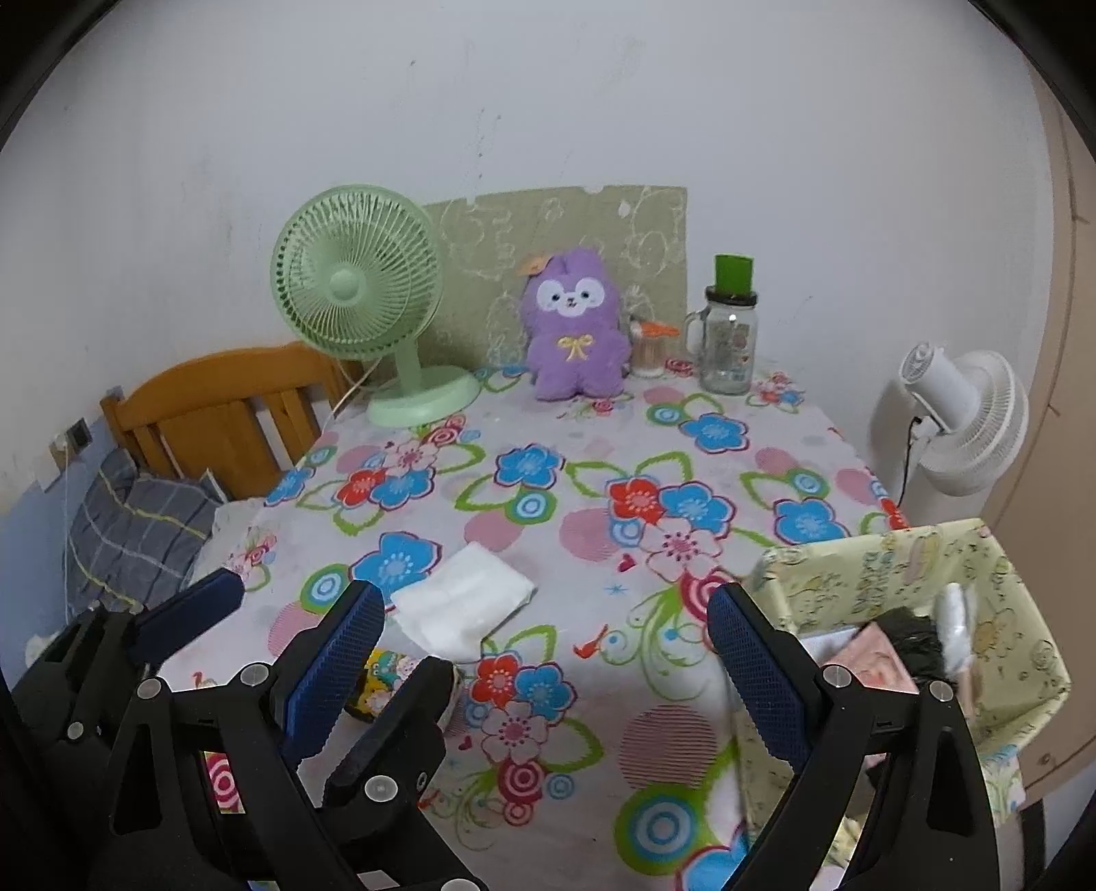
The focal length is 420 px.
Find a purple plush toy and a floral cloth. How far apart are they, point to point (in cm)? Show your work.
Purple plush toy: pixel (580, 351), depth: about 52.4 cm
Floral cloth: pixel (591, 765), depth: about 19.6 cm
Gap across the image: about 31.9 cm
Depth gap = 52.4 - 19.6 = 32.8 cm
Straight-line distance = sqrt(gap across the image^2 + depth gap^2) = sqrt(31.9^2 + 32.8^2) = 45.8 cm
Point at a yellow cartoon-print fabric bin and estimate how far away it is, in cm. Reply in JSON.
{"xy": [812, 589], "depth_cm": 19.6}
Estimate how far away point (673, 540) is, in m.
0.334
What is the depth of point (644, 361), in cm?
58.3
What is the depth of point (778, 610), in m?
0.160
